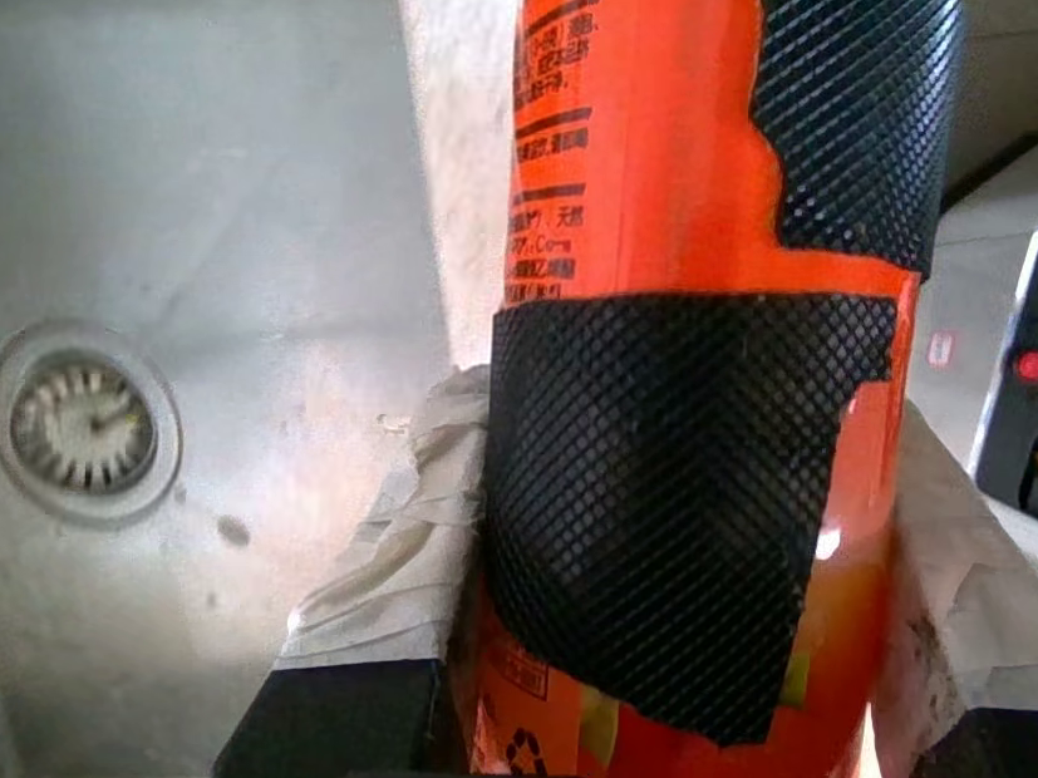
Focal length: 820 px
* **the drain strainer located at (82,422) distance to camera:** 0.453 m.
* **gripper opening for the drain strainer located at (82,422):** 0.114 m.
